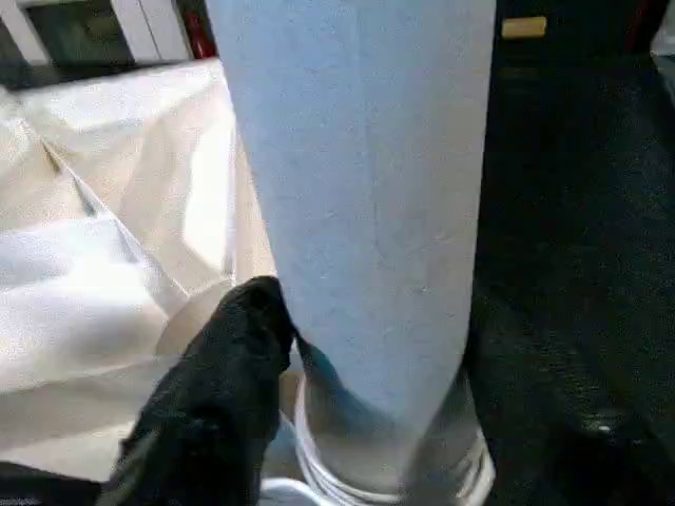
Input: Which of the spot at pixel (286, 15) or the spot at pixel (396, 451) is the shorter distance from the camera?
A) the spot at pixel (396, 451) B) the spot at pixel (286, 15)
Output: B)
Input: Does the gap between the lens and the spot at pixel (369, 160) exceed 1 inch?
A) No B) Yes
Output: B)
Input: the depth at the spot at pixel (496, 130)?
A) 9 inches B) 41 inches C) 15 inches D) 25 inches
Output: C)
